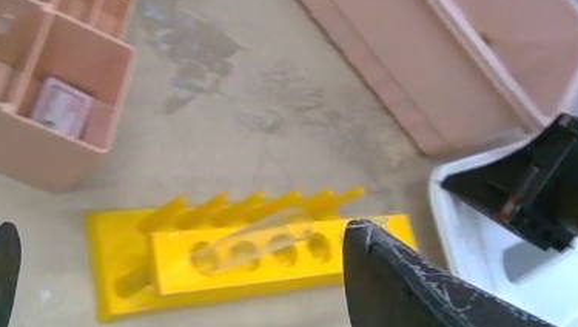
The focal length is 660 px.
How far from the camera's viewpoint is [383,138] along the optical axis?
699 millimetres

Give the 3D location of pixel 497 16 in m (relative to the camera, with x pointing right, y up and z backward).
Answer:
(0.234, 0.169, -0.775)

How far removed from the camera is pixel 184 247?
409 millimetres

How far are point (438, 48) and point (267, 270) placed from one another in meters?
0.290

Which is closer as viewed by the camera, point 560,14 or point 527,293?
point 527,293

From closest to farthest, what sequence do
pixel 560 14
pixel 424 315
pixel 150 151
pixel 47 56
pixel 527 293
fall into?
pixel 424 315 < pixel 47 56 < pixel 150 151 < pixel 527 293 < pixel 560 14

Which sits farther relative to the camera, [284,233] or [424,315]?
[284,233]

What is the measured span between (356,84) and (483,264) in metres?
0.216

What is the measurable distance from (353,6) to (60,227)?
35.6cm

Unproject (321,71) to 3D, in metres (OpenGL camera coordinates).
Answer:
(0.031, 0.094, -0.680)

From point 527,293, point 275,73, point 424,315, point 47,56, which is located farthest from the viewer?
point 527,293

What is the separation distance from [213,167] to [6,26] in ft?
0.674

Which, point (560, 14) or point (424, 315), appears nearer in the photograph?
point (424, 315)

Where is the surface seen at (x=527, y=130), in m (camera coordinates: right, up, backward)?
(0.210, 0.031, -0.615)

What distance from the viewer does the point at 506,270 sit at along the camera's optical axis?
680 millimetres

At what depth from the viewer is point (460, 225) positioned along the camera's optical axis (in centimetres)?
63.8

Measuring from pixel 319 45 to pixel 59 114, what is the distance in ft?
1.027

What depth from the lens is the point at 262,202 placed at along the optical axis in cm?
52.9

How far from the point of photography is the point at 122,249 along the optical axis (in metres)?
0.464

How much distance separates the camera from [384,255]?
0.394ft

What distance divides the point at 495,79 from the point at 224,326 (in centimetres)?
31.4

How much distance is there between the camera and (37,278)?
43.8cm

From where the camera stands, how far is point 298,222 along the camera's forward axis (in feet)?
1.557
